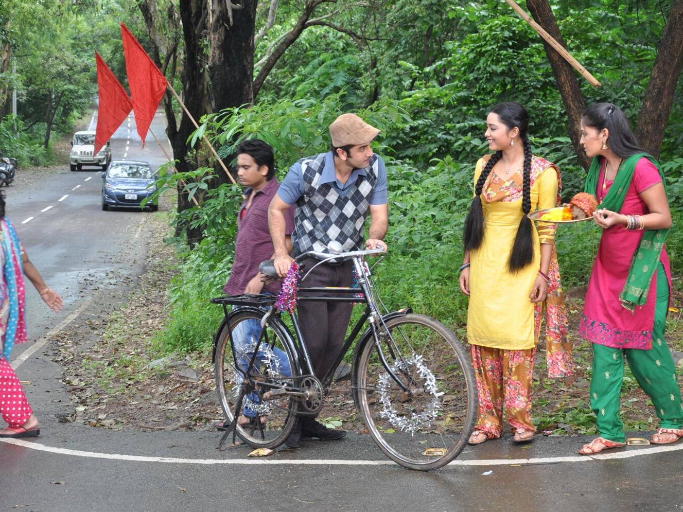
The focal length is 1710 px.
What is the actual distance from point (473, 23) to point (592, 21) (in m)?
9.04

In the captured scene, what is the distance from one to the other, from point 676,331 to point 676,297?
1.52 meters

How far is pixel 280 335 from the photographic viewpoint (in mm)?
10275

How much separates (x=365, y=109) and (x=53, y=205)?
46.0 meters

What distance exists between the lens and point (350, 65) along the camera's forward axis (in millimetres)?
42687

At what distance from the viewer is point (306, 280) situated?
1038cm

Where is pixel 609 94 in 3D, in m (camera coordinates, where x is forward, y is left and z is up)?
(25.49, -3.99, 2.41)

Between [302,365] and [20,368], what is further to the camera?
[20,368]

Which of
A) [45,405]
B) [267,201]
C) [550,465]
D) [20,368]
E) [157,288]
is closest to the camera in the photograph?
[550,465]

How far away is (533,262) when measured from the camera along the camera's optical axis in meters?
9.82

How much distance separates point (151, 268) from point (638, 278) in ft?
87.0

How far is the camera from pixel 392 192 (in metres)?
18.9

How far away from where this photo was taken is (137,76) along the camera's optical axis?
818 inches

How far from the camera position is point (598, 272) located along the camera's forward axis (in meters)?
9.76

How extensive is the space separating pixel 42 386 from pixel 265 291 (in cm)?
535

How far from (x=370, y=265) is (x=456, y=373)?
4750 millimetres

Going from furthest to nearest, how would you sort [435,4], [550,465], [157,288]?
[435,4] → [157,288] → [550,465]

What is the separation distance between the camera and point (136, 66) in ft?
68.1

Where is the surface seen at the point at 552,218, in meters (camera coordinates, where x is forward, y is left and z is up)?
(9.39, -1.16, 0.20)

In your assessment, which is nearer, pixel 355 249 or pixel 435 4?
pixel 355 249

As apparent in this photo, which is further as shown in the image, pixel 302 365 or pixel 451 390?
pixel 451 390

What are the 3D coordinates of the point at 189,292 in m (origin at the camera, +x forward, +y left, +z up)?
(20.79, 1.85, -0.44)

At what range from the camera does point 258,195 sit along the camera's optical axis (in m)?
11.7
